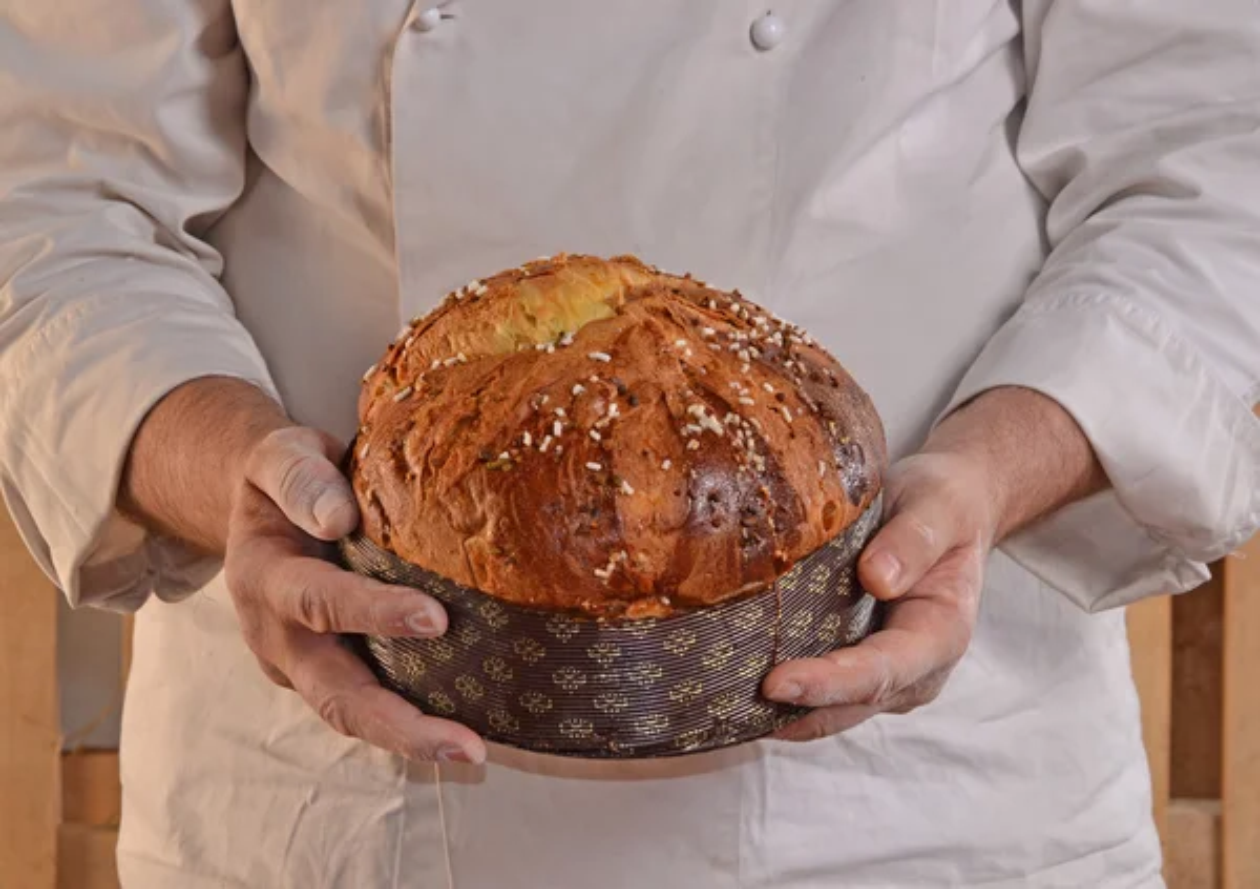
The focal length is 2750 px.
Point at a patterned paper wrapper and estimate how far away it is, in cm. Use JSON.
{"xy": [618, 658], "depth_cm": 106.6}
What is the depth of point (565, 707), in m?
1.073
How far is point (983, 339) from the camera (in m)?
1.341
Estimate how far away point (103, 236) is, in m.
1.335
